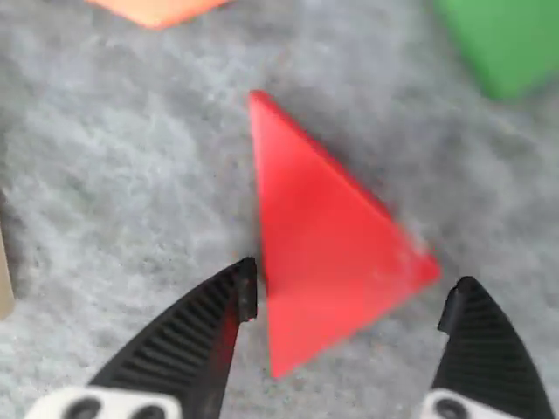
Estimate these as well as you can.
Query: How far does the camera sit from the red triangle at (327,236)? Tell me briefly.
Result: Somewhere near 10.6 cm.
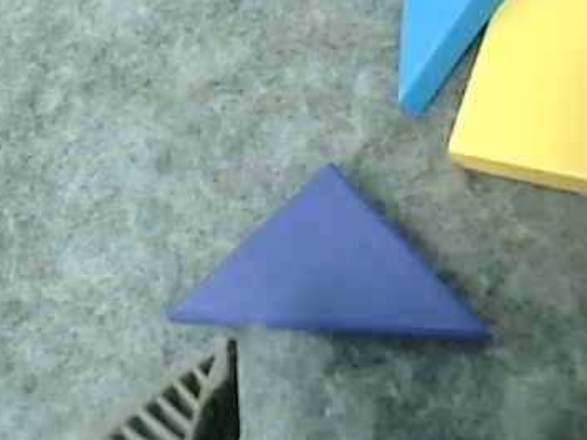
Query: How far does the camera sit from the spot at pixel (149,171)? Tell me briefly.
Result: Somewhere near 18.3 cm.
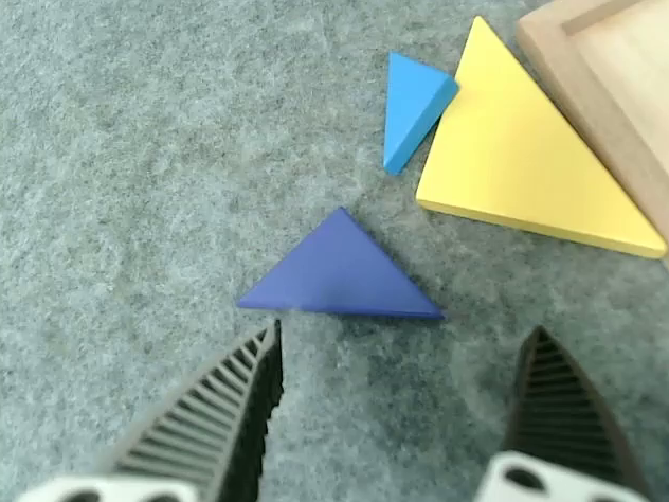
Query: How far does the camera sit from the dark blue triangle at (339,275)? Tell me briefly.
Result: Somewhere near 14.8 cm.
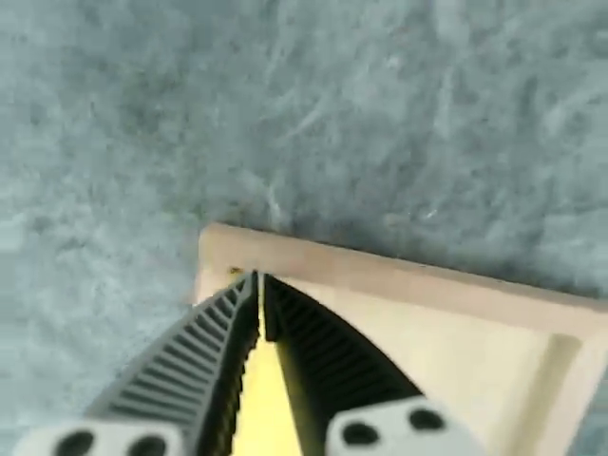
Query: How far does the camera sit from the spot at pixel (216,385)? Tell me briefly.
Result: Somewhere near 8.5 cm.
